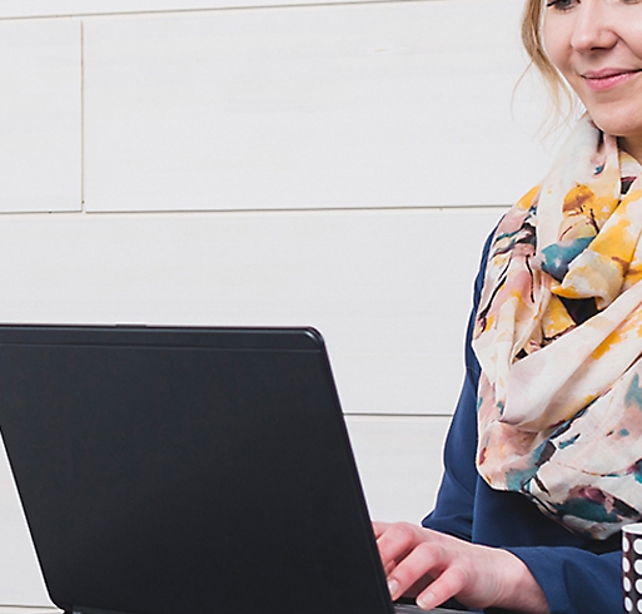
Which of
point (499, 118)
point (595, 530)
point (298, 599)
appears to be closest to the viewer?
point (298, 599)

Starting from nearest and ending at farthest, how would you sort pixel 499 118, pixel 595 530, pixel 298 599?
pixel 298 599
pixel 595 530
pixel 499 118

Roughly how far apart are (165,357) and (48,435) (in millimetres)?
166

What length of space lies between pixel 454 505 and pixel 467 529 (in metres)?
0.03

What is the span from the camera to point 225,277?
79.5 inches

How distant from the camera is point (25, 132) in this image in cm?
211

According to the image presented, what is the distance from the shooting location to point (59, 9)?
82.0 inches

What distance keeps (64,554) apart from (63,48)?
3.79 ft

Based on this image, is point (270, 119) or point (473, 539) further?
point (270, 119)

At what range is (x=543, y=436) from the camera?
4.50 feet

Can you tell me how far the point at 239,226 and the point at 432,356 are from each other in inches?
13.5

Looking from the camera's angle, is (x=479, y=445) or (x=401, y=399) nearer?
(x=479, y=445)

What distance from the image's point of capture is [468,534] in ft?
4.98

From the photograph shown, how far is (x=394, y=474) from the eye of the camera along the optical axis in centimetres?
197

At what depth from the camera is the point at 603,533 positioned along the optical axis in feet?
4.30

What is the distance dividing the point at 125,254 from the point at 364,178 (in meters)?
0.38

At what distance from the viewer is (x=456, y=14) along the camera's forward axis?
191 cm

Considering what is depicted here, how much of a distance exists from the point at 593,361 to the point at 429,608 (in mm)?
398

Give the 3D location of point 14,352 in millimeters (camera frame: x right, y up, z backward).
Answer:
(-229, -34, -1050)

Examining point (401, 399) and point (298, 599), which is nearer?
point (298, 599)

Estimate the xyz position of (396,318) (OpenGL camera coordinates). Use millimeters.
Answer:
(108, -17, -1955)

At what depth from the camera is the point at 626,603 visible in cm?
90

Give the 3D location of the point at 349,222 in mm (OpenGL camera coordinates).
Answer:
(42, 122, -1966)
